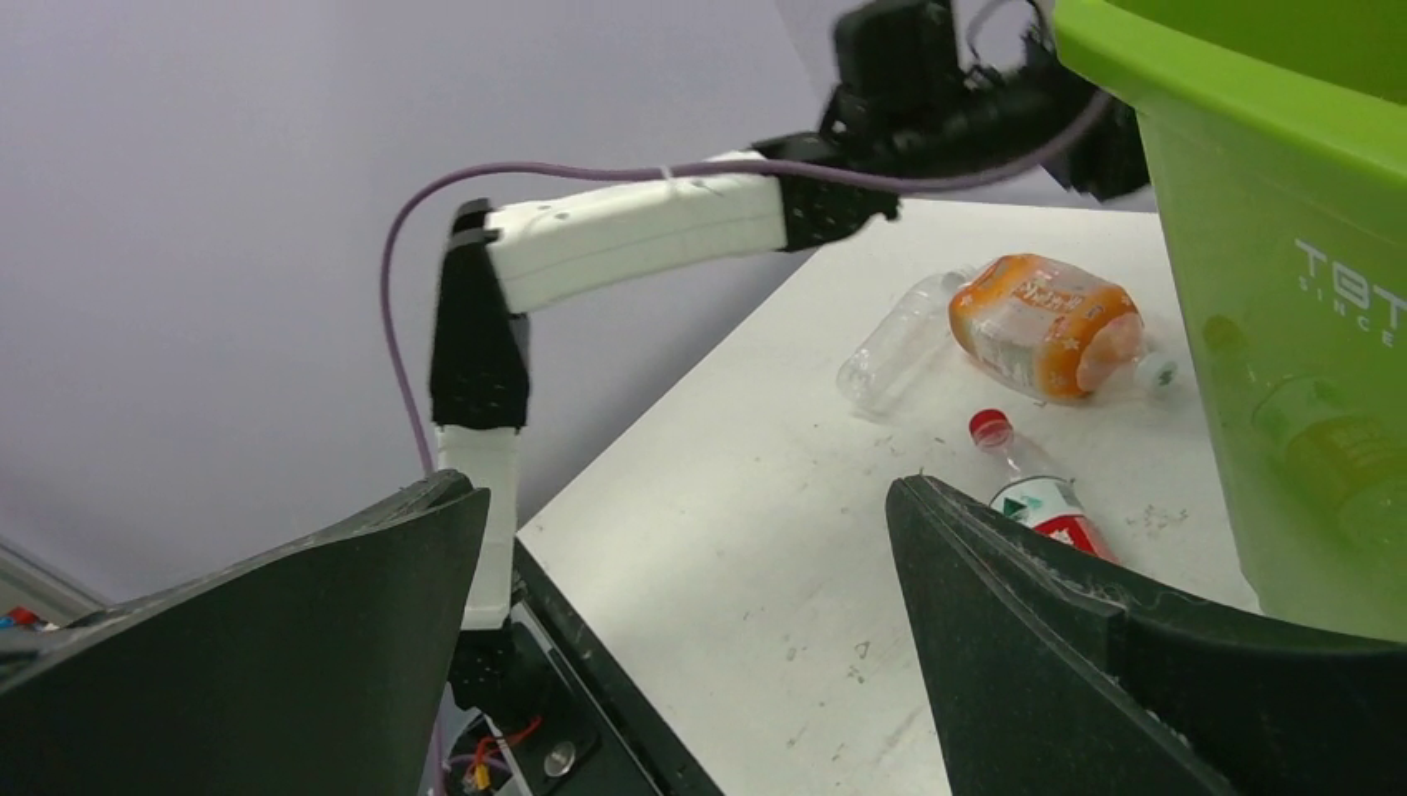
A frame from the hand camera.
Query: Should a centred tool travel towards or away from the right side of the frame to grab the red cap seen at x=989, y=427?
Result: towards
Query: What sign is the lime-green bin seen at x=1263, y=82's horizontal offset from centre if rightward counts as positive, negative or positive?
Result: positive
